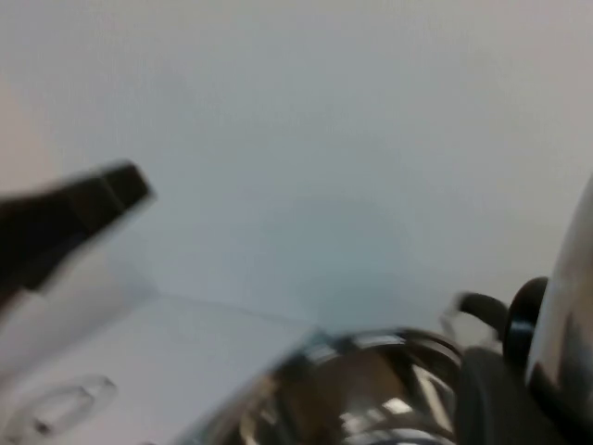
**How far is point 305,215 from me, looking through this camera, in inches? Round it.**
28

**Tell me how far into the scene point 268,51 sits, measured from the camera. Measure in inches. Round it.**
23

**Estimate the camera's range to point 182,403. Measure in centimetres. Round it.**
73

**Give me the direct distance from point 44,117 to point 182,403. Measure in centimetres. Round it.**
57

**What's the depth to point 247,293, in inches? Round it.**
35

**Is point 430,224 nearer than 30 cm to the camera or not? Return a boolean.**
false

